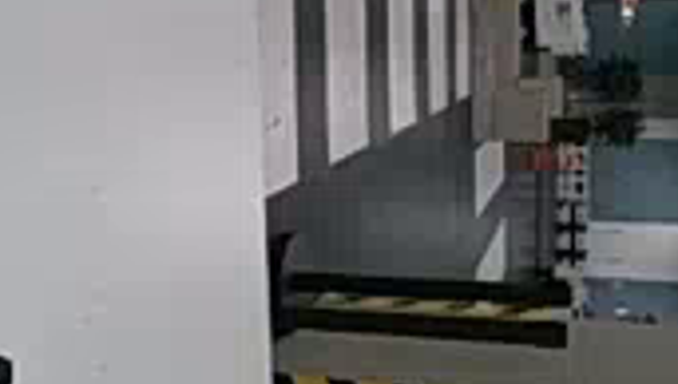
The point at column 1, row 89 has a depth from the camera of 1.1 ft.
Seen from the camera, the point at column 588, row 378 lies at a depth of 8.1 ft.
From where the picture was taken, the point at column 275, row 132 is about 8.8 ft away.
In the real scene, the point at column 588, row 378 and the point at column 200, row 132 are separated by 7.1 ft, point to point.
